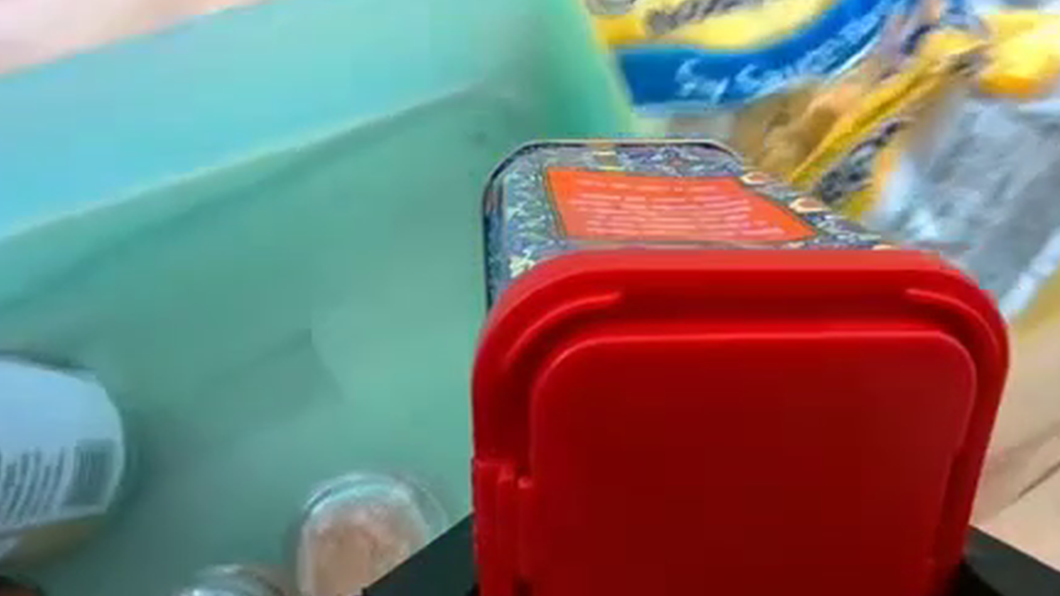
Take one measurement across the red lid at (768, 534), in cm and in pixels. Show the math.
Physical size ≈ 4.4 cm
Opposite edges: (479, 534), (963, 534)
Apparent size = 963 − 479 = 484 px
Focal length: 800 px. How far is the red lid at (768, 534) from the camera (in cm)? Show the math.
Depth = focal length × physical size / apparent size = 800 × 4.4 / 484 = 7.3 cm
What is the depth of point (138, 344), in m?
0.243
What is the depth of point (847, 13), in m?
0.242
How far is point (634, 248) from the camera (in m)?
0.065
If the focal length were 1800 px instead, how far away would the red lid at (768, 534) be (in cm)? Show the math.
Depth = focal length × physical size / apparent size = 1800 × 4.4 / 484 = 16.4 cm
